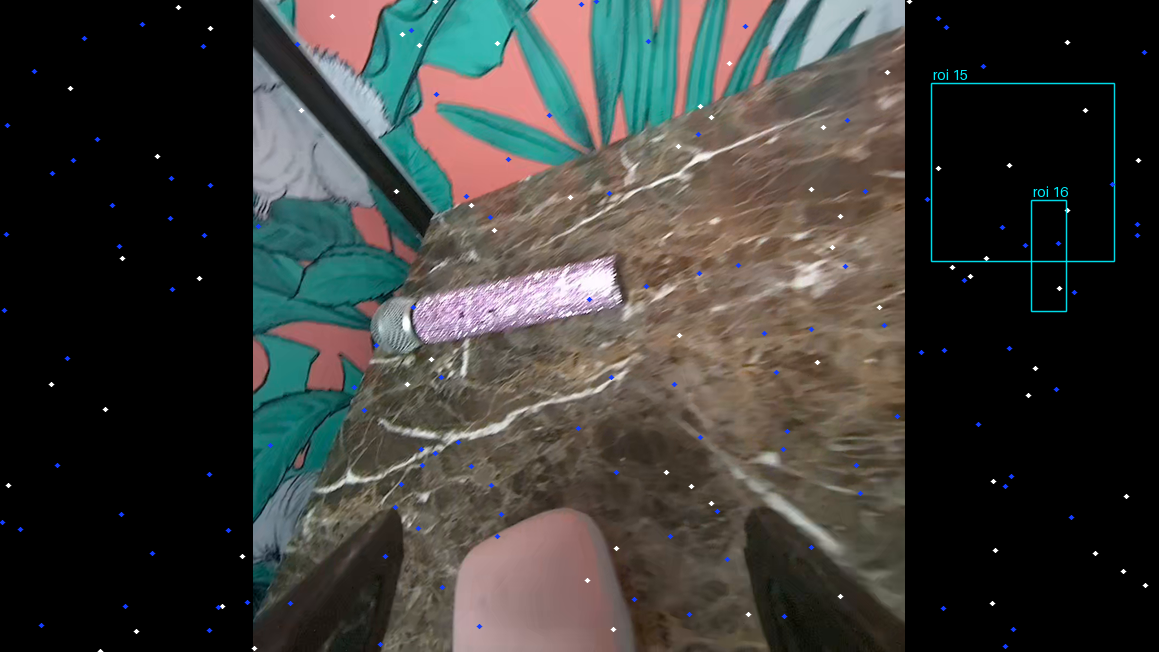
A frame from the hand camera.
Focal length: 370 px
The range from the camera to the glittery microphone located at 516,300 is 28.6 cm.
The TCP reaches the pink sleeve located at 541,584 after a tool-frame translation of 1.1 cm left, 7.6 cm down and 2.8 cm forward.
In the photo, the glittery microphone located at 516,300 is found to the left of the gripper.
